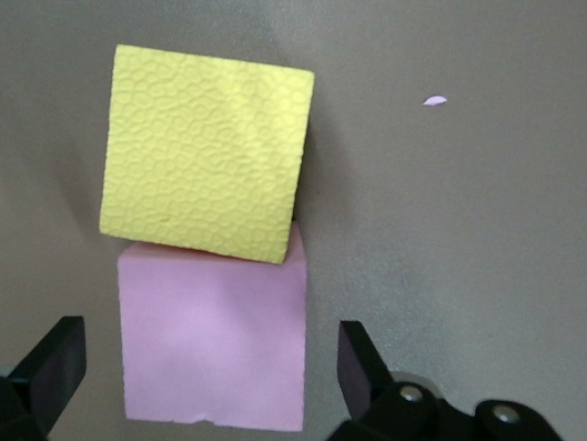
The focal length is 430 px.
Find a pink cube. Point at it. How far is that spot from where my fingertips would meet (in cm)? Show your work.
Where the fingertips would meet: pixel (212, 341), depth ≈ 16.4 cm
Pink cube: pixel (214, 339), depth ≈ 14.4 cm
Forward = object depth − fingertip depth = 14.4 − 16.4 = -2.0 cm
Right of the fingertips ≈ 0.2 cm
Down from the fingertips ≈ -0.9 cm
Total distance = √(forward² + right² + down²) = √((-2.0)² + 0.2² + (-0.9)²) = 2.2 cm
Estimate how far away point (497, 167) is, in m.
0.186
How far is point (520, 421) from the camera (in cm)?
9.2
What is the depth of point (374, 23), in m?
0.182
